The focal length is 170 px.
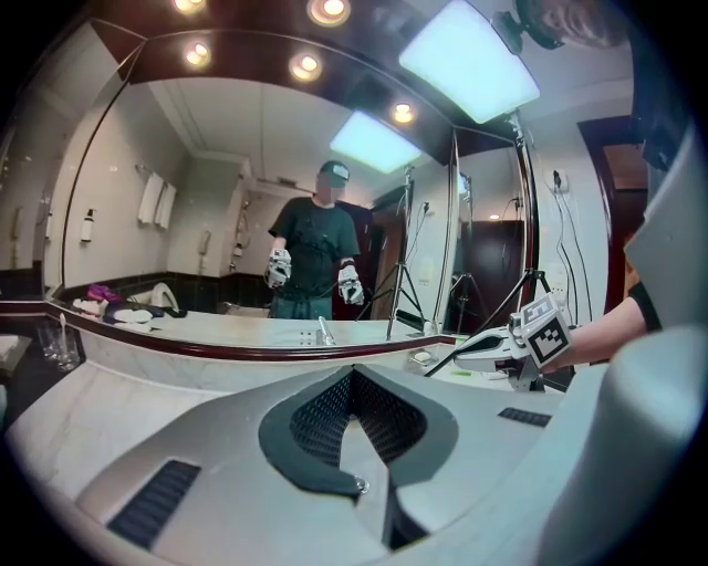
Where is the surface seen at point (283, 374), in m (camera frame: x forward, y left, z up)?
(0.363, 0.166, -0.231)

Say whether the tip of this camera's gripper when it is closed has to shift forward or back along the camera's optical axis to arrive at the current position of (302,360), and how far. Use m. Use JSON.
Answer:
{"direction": "forward", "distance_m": 0.268}

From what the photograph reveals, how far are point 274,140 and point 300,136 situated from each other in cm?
25.5

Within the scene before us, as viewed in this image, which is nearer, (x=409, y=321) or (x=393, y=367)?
(x=393, y=367)

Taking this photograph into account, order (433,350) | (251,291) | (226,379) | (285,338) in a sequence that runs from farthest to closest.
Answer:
(251,291), (285,338), (433,350), (226,379)

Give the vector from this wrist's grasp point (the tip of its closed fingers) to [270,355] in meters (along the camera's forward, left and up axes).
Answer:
(0.236, 0.196, -0.121)

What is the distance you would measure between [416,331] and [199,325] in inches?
47.94

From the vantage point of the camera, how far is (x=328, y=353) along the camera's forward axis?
1.333 ft

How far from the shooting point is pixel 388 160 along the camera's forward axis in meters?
0.812

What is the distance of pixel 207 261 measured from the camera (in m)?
1.290

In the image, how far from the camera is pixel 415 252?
1.127 meters

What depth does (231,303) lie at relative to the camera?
6.252 ft

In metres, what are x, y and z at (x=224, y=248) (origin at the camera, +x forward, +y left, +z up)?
(1.408, 1.267, 0.326)

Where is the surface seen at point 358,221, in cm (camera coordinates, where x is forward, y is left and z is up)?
(193.3, -9.1, 71.3)

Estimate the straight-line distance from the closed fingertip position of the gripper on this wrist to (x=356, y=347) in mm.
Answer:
365

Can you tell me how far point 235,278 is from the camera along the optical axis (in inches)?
75.29

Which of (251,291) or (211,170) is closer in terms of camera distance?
(211,170)

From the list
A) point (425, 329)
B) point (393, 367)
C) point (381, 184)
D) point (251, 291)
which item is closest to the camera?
point (393, 367)

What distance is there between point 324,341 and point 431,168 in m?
1.369

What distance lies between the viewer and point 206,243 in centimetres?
126.4

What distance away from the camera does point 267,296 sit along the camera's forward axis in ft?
7.078

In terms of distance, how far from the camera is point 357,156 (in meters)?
0.802

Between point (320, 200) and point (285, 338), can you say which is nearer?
point (285, 338)

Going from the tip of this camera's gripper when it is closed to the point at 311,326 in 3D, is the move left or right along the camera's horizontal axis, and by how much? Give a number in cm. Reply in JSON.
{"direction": "left", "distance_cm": 23.5}

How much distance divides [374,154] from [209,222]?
5.090ft

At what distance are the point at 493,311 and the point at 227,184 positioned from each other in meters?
2.344

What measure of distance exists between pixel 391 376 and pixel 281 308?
3.160 ft
